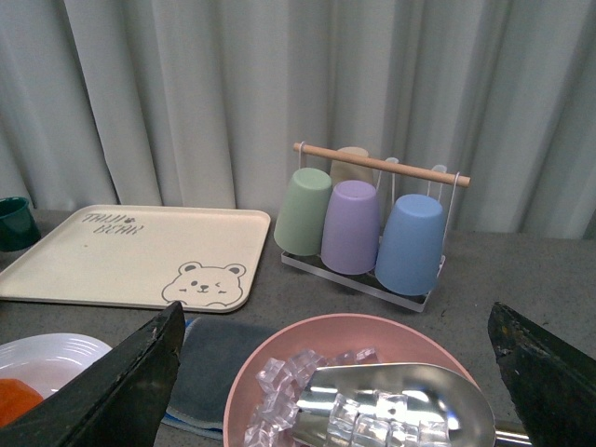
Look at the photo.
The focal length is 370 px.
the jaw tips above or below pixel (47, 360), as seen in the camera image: above
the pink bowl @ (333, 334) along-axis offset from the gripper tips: 186 mm
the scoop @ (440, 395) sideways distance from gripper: right: 100 mm
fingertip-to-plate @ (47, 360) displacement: left: 294 mm / down: 269 mm / forward: 208 mm
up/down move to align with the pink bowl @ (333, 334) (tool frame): down: 202 mm
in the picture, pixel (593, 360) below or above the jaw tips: below
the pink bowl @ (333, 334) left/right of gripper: right
